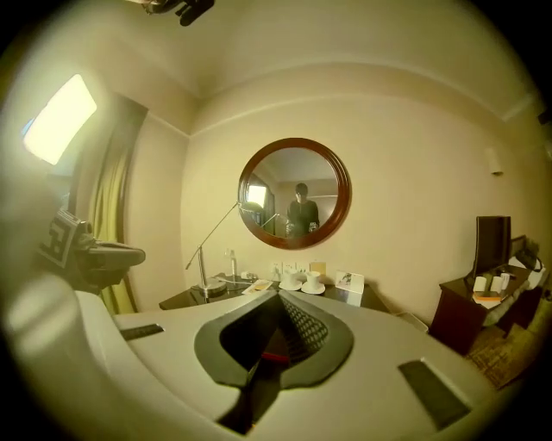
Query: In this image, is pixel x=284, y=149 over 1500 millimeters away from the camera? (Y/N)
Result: N
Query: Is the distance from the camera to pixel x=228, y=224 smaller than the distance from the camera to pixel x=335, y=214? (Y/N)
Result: N
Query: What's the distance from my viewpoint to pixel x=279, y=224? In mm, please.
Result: 892
